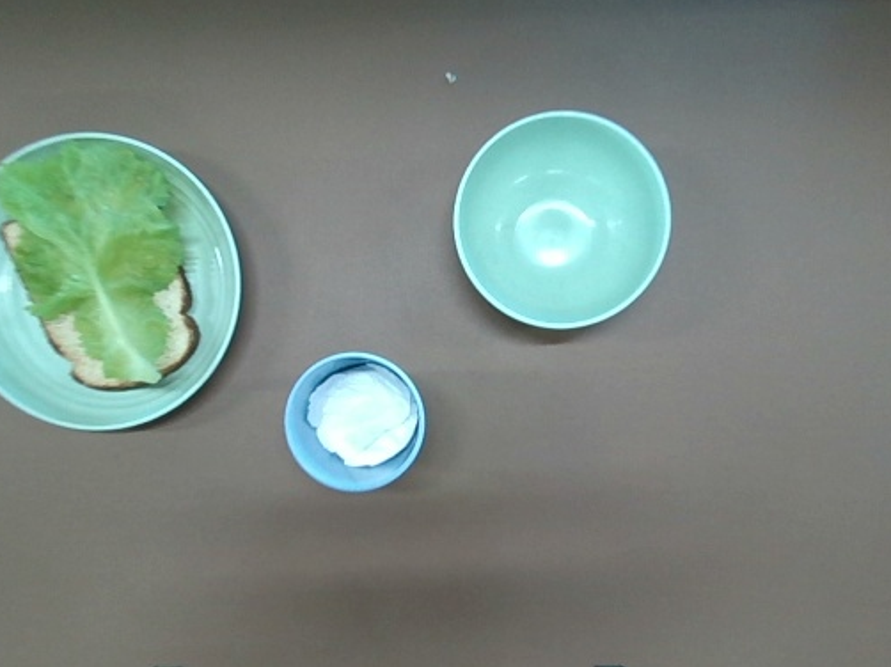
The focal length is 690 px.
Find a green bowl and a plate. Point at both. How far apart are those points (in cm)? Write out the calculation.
Green bowl: at (561, 211), depth ≈ 46.9 cm
Plate: at (6, 345), depth ≈ 47.3 cm
Difference in the image plane ≈ 39.4 cm
Depth difference = 47.3 - 46.9 = 0.4 cm
Total distance = √(difference in the image plane² + depth difference²) = √(39.4² + 0.4²) = 39.4 cm
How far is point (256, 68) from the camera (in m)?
0.478
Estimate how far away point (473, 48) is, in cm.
47.6
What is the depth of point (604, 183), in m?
0.454
